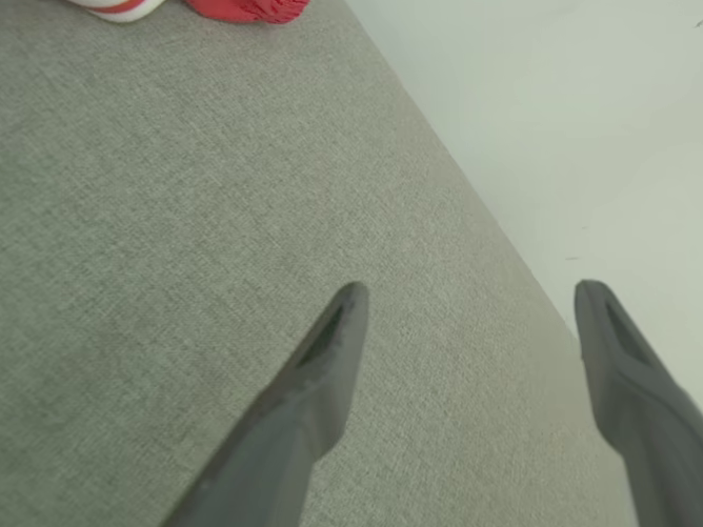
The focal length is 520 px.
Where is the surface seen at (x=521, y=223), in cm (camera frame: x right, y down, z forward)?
(22.1, -5.3, 63.8)

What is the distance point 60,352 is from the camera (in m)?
0.161

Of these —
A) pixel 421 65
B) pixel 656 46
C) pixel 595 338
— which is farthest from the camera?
pixel 421 65

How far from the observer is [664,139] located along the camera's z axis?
0.532m

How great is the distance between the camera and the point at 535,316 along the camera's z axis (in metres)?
0.419

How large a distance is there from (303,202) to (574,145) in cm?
44.0

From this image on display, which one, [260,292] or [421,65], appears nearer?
[260,292]

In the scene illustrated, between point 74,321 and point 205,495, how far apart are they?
4.69 inches

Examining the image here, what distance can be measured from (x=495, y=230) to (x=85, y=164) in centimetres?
33.7

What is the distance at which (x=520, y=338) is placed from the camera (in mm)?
367

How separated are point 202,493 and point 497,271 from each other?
0.351 m

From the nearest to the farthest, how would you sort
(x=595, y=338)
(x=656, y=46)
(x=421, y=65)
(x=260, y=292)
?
(x=595, y=338) < (x=260, y=292) < (x=656, y=46) < (x=421, y=65)

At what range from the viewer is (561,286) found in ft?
2.162

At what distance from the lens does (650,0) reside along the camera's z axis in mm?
477

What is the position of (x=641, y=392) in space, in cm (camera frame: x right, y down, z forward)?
(4.4, 2.0, 7.0)

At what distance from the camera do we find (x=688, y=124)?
0.515m

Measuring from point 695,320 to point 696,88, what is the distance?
316 millimetres

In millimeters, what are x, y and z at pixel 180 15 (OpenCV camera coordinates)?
(-73, -110, 250)

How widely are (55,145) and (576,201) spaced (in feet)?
1.835

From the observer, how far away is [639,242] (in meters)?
0.598

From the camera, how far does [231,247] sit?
0.212 metres

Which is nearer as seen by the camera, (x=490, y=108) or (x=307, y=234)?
(x=307, y=234)

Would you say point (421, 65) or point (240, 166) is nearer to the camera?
point (240, 166)
